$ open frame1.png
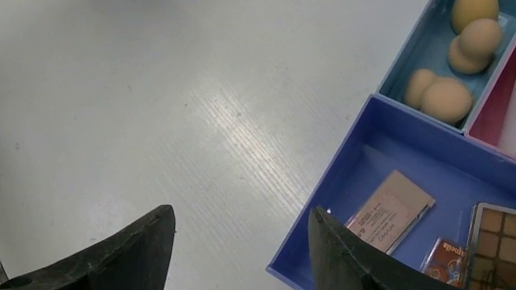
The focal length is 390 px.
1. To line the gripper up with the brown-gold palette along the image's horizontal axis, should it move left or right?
Right
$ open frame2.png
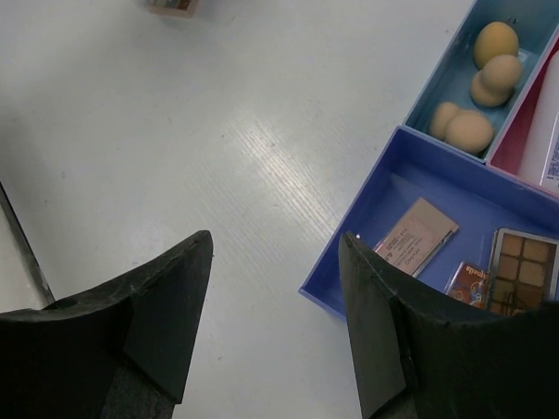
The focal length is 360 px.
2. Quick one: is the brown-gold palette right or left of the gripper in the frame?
Right
